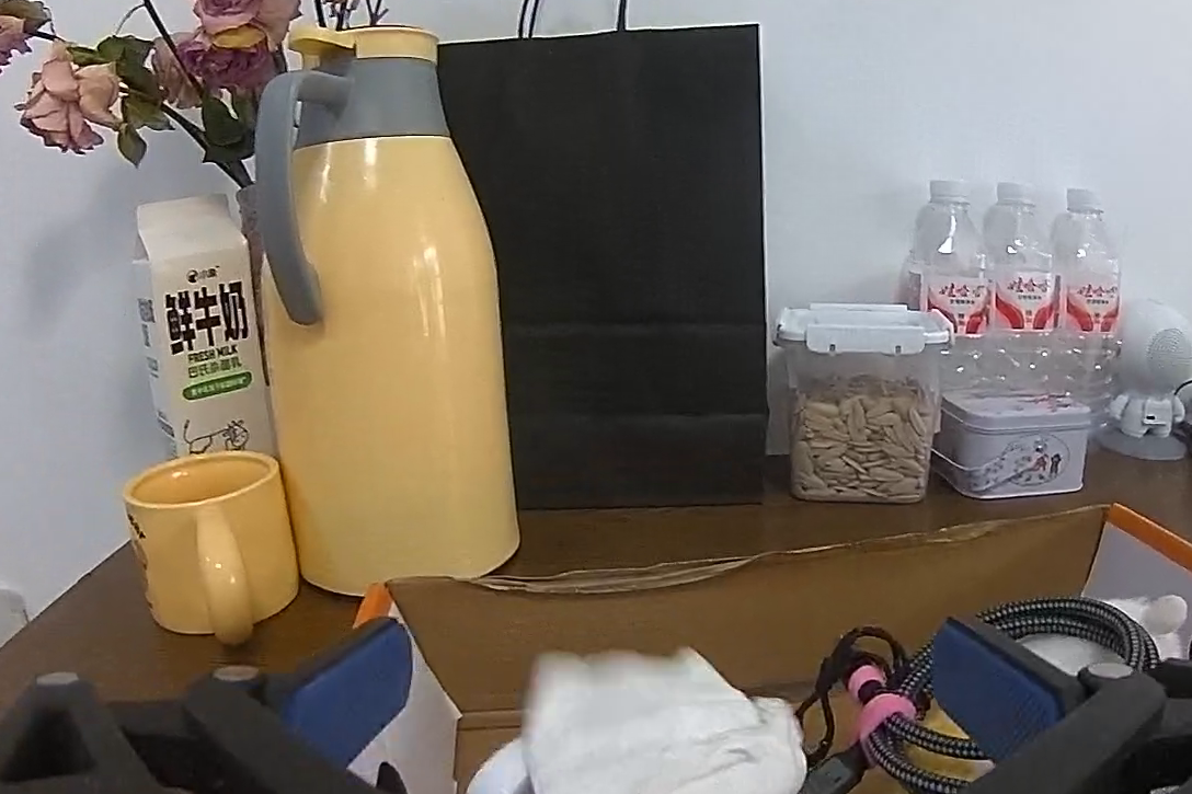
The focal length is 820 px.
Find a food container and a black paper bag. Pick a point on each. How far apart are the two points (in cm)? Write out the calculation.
Food container: at (864, 365), depth ≈ 53.6 cm
Black paper bag: at (615, 152), depth ≈ 52.0 cm
Gap across the image ≈ 21.7 cm
Depth gap = 53.6 − 52.0 = 1.6 cm
Total distance = √(gap across the image² + depth gap²) = √(21.7² + 1.6²) = 21.8 cm
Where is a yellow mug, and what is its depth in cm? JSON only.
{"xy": [207, 518], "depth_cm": 35.5}
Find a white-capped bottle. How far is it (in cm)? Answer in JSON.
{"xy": [943, 271], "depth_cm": 61.9}
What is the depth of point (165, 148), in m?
0.598
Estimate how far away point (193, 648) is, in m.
0.365
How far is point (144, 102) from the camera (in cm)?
43.7
